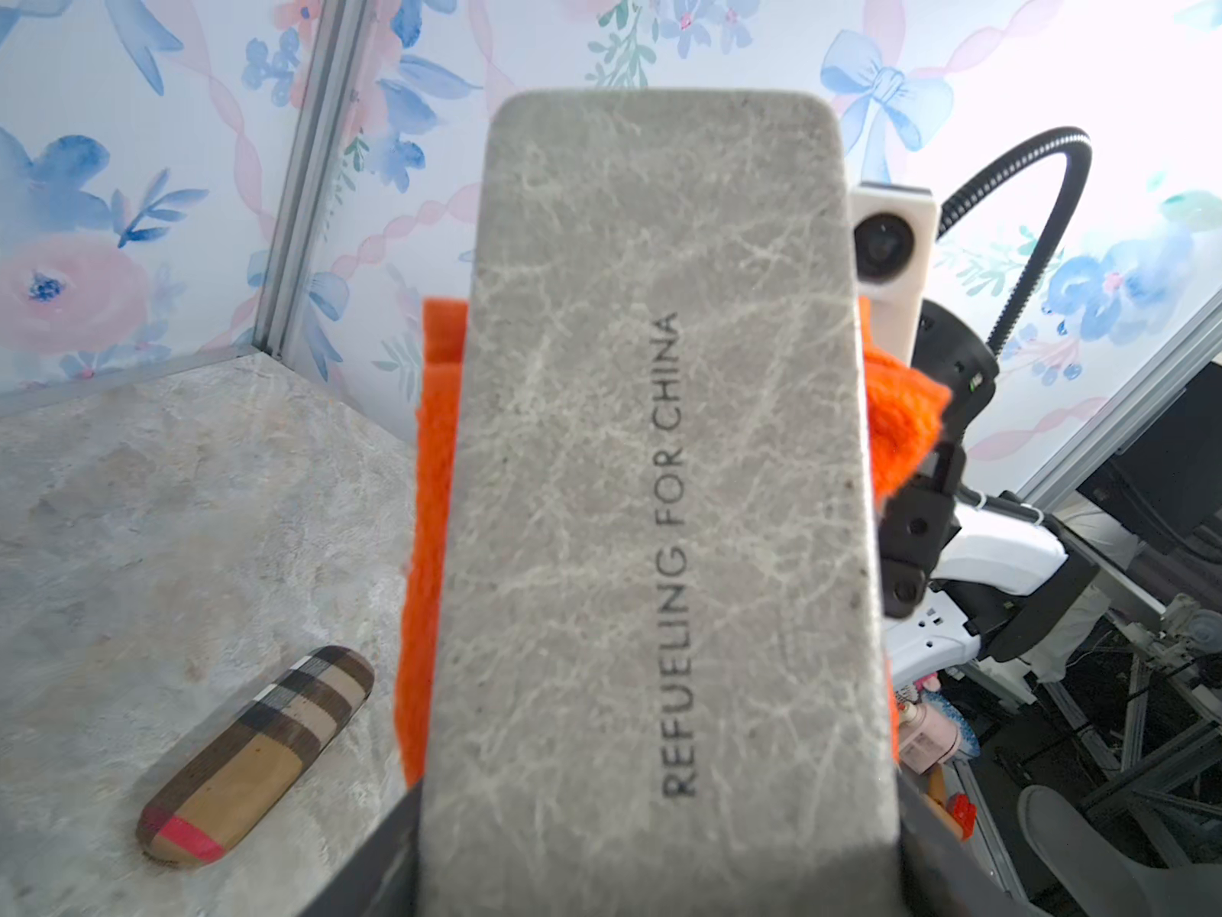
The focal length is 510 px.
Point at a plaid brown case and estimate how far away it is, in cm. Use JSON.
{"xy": [258, 753], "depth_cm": 35.4}
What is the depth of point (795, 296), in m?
0.08
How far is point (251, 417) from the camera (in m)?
0.63
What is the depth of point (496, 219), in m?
0.09
